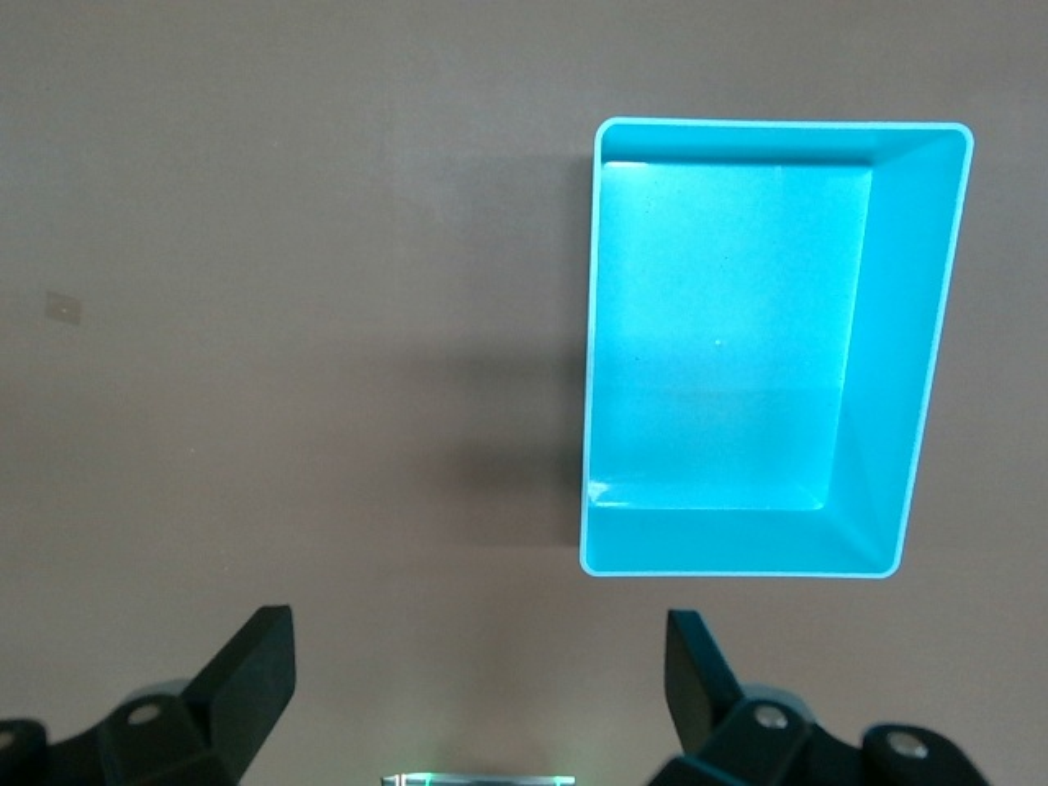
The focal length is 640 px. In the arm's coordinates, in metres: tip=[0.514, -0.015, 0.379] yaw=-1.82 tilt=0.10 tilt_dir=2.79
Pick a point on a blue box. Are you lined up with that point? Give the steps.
Blue box: pixel (896, 361)
Going straight down, the gripper lands at: (515, 368)
Gap right in the picture ≈ 0.283 m
Gap up in the picture ≈ 0.013 m
Picture right, in the arm's axes = (cos(yaw), sin(yaw)) = (cos(-1.82), sin(-1.82)) = (-0.247, -0.969)
Picture up, in the arm's axes = (-sin(yaw), cos(yaw)) = (0.969, -0.247)
Move = gap right * picture right + gap up * picture up = 0.283 * (-0.247, -0.969) + 0.013 * (0.969, -0.247) = (-0.057, -0.277) m
Target = tip + move = (0.514, -0.015) + (-0.057, -0.277) = (0.457, -0.292) m
Distance to move = sqrt((-0.057)^2 + (-0.277)^2) = 0.283 m
Lined up (within 0.02 m)? 0.283 >= 0.02, so no
